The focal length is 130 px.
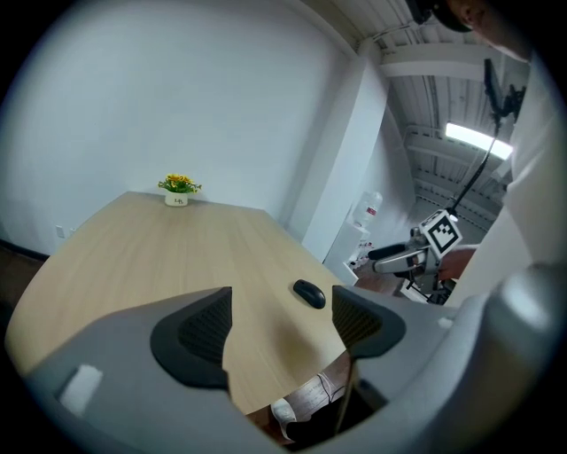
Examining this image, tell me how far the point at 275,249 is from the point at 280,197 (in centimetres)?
70.6

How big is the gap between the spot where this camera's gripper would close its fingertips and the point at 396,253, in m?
0.32

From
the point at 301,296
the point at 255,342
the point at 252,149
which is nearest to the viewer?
the point at 255,342

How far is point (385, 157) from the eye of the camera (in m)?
1.92

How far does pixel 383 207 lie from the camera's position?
2.54m

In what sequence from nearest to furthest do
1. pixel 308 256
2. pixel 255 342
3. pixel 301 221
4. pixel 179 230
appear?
pixel 255 342 < pixel 179 230 < pixel 308 256 < pixel 301 221

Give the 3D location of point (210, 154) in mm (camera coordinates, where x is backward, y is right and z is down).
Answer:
(-749, -486, -469)

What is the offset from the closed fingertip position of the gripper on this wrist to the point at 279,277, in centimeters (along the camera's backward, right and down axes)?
(-32.5, -2.5, 11.9)

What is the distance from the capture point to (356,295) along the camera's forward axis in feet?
0.22

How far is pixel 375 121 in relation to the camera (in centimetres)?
103.9

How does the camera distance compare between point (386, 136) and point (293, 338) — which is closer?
point (293, 338)

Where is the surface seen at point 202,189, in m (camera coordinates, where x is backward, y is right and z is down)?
(-0.818, -0.565, -0.254)

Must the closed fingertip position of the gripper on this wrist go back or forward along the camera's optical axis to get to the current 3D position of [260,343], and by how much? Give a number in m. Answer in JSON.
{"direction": "forward", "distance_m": 0.106}

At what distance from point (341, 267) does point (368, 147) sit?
148.1 cm

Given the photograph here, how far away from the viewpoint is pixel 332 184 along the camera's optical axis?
44.26 inches

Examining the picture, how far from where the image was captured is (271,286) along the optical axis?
15.05 inches

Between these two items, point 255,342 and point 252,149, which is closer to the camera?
point 255,342

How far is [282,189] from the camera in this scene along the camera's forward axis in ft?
3.85

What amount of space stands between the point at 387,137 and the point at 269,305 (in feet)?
9.59

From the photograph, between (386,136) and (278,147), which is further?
(386,136)

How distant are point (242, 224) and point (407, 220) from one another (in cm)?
591.1

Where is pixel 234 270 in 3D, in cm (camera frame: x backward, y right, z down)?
(-39.1, -15.7, 13.7)

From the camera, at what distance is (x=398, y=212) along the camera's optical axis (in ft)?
10.53

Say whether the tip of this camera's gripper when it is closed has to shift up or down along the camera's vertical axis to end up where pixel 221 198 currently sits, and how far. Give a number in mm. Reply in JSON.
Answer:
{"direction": "up", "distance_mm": 260}

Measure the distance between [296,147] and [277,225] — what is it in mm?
711

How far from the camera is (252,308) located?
0.29 m
